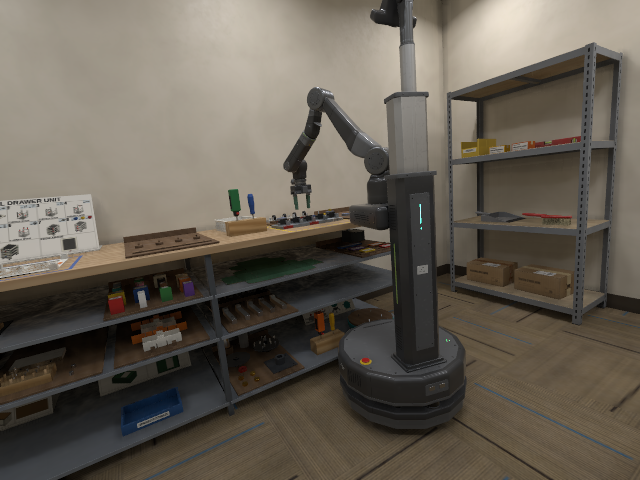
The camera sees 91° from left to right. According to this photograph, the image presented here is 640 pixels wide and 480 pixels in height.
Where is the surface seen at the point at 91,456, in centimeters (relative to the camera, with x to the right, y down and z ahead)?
(-85.1, 80.6, 117.2)

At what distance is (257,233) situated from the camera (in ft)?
5.117

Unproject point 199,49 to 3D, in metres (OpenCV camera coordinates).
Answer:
(-0.693, -1.096, 1.810)

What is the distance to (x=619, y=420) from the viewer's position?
1.203 metres

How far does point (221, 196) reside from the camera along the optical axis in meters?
1.954

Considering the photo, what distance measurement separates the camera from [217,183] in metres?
1.934

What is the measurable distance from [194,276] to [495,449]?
5.101 ft

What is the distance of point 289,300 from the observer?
1.732 meters

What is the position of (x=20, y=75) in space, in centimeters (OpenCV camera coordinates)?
(-136.5, -75.0, 143.5)

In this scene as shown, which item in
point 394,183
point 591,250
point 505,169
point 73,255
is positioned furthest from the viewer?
point 505,169

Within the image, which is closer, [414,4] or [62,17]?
[62,17]

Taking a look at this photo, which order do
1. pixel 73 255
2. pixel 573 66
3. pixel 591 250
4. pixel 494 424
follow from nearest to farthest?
pixel 494 424
pixel 73 255
pixel 573 66
pixel 591 250

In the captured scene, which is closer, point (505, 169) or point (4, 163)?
point (4, 163)

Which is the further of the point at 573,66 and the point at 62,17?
the point at 573,66

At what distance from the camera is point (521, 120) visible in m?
2.400

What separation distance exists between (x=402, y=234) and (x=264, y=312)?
2.666 ft

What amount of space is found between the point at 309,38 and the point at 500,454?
2486mm

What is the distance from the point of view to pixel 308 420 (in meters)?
1.350

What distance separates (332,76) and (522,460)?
93.04 inches

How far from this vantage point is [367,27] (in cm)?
240.2

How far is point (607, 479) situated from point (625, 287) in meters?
1.578

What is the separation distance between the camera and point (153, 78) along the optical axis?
67.16 inches

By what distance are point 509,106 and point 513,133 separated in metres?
0.211
